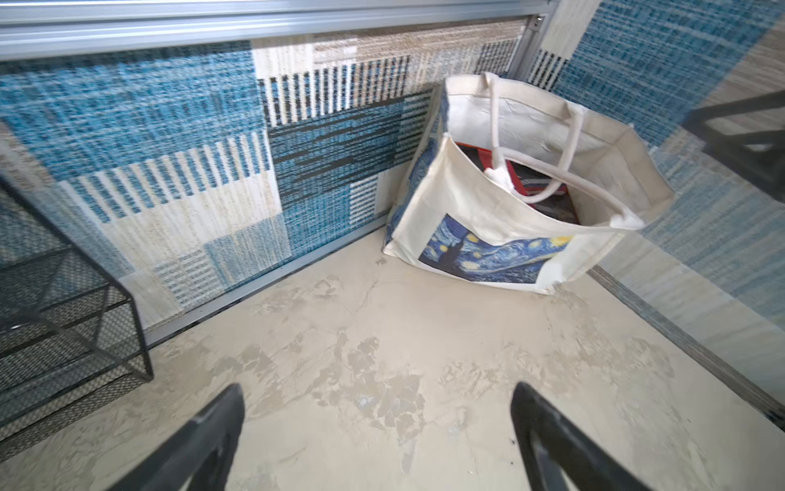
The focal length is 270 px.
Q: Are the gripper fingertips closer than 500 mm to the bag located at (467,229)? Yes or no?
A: Yes
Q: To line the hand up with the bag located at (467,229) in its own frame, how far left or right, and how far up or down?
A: Right: 127 mm; down: 80 mm
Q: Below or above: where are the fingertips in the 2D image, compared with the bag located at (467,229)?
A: Below
